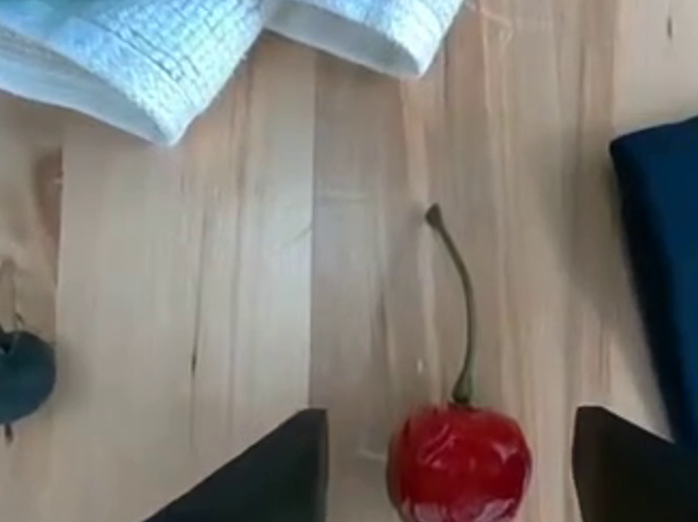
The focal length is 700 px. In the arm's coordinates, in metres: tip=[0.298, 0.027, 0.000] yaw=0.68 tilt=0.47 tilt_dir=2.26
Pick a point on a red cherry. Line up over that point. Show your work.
Red cherry: at (461, 469)
Spot straight below the gripper: (461, 437)
Offset right in the image ~ 0.000 m
Offset up in the image ~ -0.005 m
Image right, in the arm's axes = (cos(yaw), sin(yaw)) = (cos(0.68), sin(0.68)) = (0.778, 0.629)
Image up, in the arm's axes = (-sin(yaw), cos(yaw)) = (-0.629, 0.778)
Move = offset right * image right + offset up * image up = 0.000 * (0.778, 0.629) + (-0.005) * (-0.629, 0.778) = (0.003, -0.004) m
Goal = tip + move = (0.298, 0.027) + (0.003, -0.004) = (0.301, 0.023) m
Distance to move = sqrt(0.003**2 + (-0.004)**2) = 0.005 m
Lined up to begin with (within 0.02 m)? 0.005 < 0.02, so yes
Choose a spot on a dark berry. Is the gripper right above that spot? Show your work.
Dark berry: at (7, 379)
Spot straight below the gripper: (461, 437)
Offset right in the image ~ -0.071 m
Offset up in the image ~ 0.009 m
Image right, in the arm's axes = (cos(yaw), sin(yaw)) = (cos(0.68), sin(0.68)) = (0.778, 0.629)
Image up, in the arm's axes = (-sin(yaw), cos(yaw)) = (-0.629, 0.778)
Move = offset right * image right + offset up * image up = -0.071 * (0.778, 0.629) + 0.009 * (-0.629, 0.778) = (-0.061, -0.038) m
Goal = tip + move = (0.298, 0.027) + (-0.061, -0.038) = (0.237, -0.011) m
Distance to move = sqrt((-0.061)**2 + (-0.038)**2) = 0.072 m
Lined up (within 0.02 m)? 0.072 >= 0.02, so no
